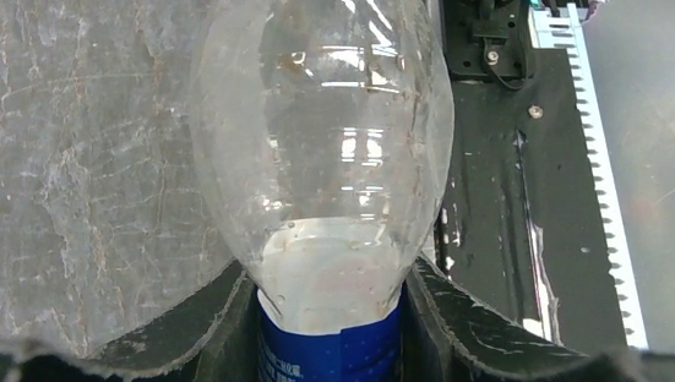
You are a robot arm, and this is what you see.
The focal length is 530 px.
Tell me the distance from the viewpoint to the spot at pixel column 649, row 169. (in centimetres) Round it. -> 39 cm
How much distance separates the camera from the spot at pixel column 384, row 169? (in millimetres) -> 92 mm
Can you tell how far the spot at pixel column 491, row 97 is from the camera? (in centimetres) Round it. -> 41 cm
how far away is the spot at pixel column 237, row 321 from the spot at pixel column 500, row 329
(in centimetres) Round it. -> 4 cm
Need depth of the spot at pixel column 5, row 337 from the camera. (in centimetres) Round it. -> 33 cm
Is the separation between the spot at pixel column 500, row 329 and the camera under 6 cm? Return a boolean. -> false
